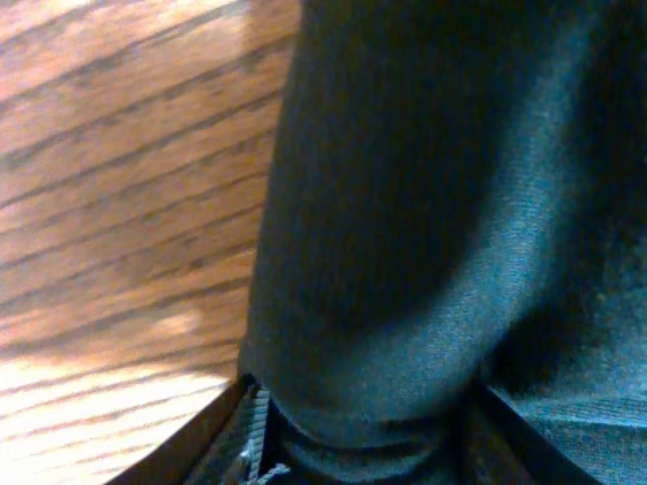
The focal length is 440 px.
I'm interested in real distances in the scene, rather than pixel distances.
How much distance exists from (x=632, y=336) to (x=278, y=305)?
68 mm

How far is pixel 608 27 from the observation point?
66mm

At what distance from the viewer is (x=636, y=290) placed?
76 millimetres

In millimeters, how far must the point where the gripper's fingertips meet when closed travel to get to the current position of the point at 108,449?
61

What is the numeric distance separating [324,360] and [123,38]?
64mm

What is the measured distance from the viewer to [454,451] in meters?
0.083

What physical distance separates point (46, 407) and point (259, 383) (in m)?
0.051

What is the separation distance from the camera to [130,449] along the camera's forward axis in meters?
0.108

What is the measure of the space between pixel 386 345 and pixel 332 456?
0.029 metres

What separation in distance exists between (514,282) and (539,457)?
0.100 feet

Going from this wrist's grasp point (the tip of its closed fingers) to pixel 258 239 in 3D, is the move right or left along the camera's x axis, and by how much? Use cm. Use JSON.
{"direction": "left", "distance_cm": 2.0}

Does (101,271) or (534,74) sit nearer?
(534,74)

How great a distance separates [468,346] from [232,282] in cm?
4.8

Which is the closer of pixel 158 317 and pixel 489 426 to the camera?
pixel 489 426

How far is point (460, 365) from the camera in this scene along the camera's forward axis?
0.075 m

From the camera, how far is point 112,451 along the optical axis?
10.8cm

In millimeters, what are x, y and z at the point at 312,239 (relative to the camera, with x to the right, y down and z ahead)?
(-2, -1, 76)

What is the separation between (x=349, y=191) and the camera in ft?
0.239

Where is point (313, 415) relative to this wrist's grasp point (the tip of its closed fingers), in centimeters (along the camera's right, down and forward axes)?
(-0.9, -0.2, -1.4)

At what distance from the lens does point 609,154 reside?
7.2cm

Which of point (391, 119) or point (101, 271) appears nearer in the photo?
point (391, 119)

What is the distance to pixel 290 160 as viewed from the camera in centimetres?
7.6

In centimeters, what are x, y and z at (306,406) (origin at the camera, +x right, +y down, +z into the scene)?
(-0.3, 3.0, 8.0)

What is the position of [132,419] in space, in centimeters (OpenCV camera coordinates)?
(-4.4, 4.1, 10.4)
